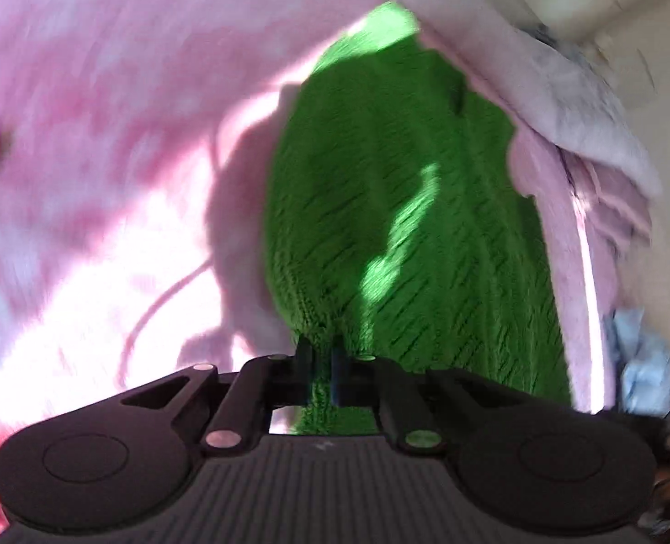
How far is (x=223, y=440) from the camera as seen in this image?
0.197ft

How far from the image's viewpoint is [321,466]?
55 millimetres

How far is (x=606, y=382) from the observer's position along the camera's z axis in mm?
556

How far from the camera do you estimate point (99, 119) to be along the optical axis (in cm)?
14.7

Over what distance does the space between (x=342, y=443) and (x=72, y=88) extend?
0.23 m

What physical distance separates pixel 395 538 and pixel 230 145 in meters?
0.21

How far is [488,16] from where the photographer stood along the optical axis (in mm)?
582

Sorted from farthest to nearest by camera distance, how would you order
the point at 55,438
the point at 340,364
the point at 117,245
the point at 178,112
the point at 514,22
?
the point at 514,22 → the point at 178,112 → the point at 117,245 → the point at 340,364 → the point at 55,438

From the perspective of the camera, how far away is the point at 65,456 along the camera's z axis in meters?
0.04

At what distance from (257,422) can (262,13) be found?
1.221 feet

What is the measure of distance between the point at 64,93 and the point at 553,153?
103.6 cm

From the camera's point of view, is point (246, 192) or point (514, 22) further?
point (514, 22)

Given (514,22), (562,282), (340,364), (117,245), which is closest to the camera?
(340,364)

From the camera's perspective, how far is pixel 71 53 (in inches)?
5.60

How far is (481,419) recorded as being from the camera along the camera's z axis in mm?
65

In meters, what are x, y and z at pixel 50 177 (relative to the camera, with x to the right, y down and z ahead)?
(-0.141, -0.046, 0.122)

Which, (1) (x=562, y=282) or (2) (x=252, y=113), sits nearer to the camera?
(2) (x=252, y=113)

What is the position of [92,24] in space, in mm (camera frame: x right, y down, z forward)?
(-183, -188, 157)

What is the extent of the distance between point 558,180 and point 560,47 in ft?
3.81

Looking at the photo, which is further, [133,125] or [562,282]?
[562,282]

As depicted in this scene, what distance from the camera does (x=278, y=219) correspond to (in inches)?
7.27

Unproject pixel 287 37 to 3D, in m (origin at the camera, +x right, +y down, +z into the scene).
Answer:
(-0.046, -0.235, 0.283)

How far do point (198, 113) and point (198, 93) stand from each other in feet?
0.07
